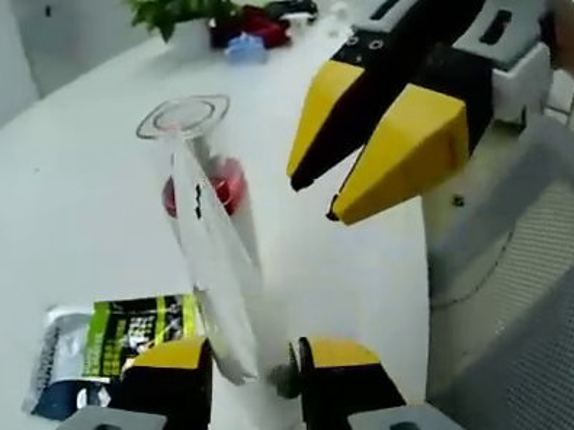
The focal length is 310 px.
The z-distance from the camera to point <18, 289> is 23.8 cm.
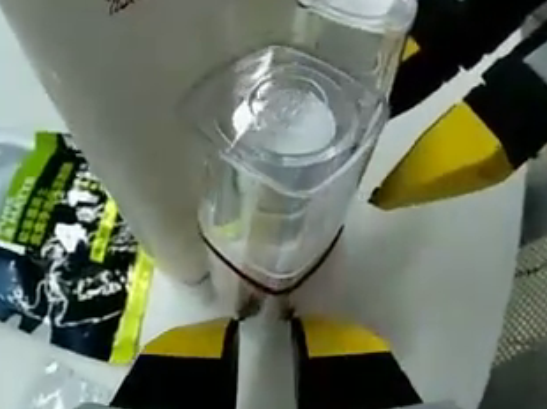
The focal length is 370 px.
The z-distance from the camera to point <154, 321> is 15.2 cm.
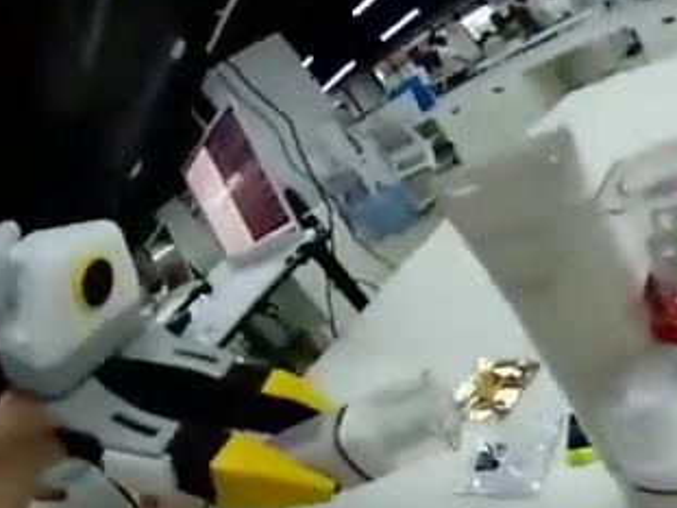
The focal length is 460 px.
The z-distance from the camera to point <645, 389> is 9.9 cm.
